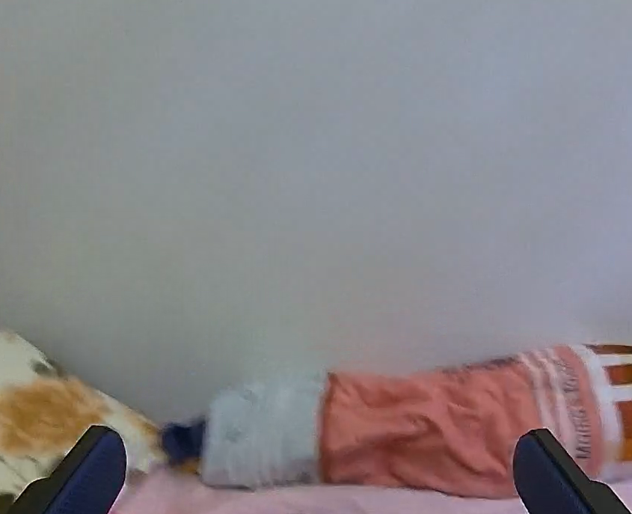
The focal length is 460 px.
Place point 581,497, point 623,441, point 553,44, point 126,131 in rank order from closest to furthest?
point 581,497 < point 623,441 < point 553,44 < point 126,131

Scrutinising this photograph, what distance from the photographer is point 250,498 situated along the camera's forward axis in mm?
460

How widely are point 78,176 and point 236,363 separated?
40.6cm

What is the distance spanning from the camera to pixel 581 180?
54.9 cm

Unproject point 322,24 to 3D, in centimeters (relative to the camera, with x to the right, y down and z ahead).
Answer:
(0.9, -32.1, 57.7)

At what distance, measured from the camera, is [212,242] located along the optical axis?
662 millimetres

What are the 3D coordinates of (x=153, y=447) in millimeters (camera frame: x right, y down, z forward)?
(-215, 246, 541)

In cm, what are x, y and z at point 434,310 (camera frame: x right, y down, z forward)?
(16.4, 7.2, 62.0)

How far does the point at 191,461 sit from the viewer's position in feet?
1.746

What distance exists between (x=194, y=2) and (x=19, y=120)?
0.386m

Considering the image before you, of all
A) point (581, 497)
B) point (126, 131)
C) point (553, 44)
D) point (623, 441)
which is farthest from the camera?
point (126, 131)

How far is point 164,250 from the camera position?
0.679 meters

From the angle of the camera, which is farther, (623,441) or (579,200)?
(579,200)

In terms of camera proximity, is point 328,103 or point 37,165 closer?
point 328,103

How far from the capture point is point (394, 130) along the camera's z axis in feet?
1.930

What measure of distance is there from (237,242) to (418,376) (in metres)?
0.317

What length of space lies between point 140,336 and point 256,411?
272 millimetres

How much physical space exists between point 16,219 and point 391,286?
67.8 centimetres

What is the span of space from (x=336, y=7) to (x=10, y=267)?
732 mm

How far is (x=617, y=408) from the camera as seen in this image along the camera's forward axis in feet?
1.481

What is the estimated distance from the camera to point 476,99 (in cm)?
55.9

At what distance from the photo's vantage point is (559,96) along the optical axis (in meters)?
0.535
